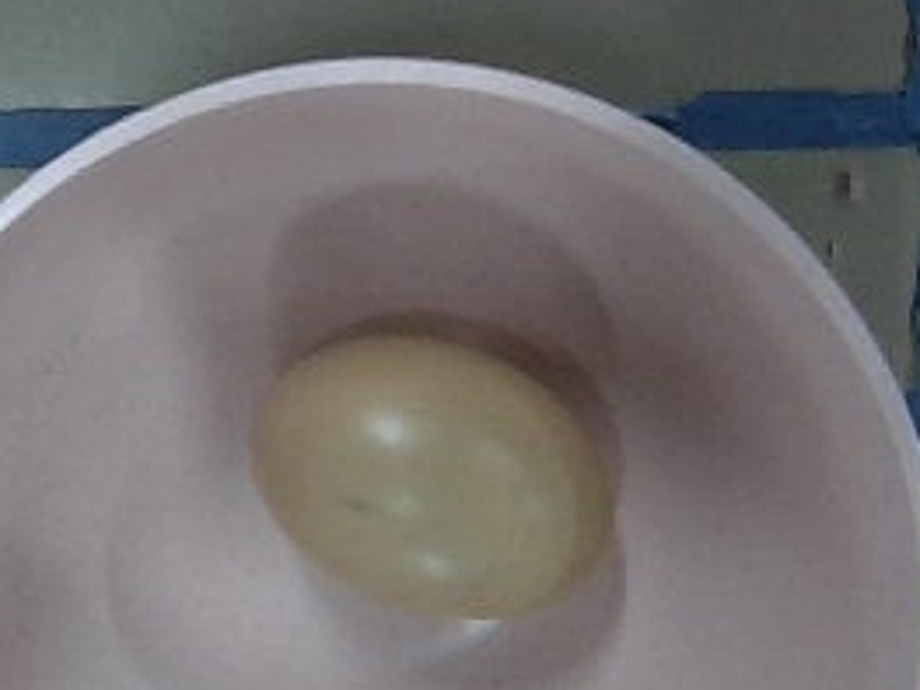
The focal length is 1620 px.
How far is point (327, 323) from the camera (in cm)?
25.5
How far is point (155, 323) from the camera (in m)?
0.244
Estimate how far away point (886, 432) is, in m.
0.208
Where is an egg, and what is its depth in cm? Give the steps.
Location: (432, 471)
Opposite edges: (251, 437), (614, 514)
Apparent size = sqrt((614 - 251)^2 + (514 - 437)^2) = 371 px
Real size ≈ 5.6 cm
Distance from the camera = focal length * real size / apparent size = 1620 * 5.6 / 371 = 24.5 cm
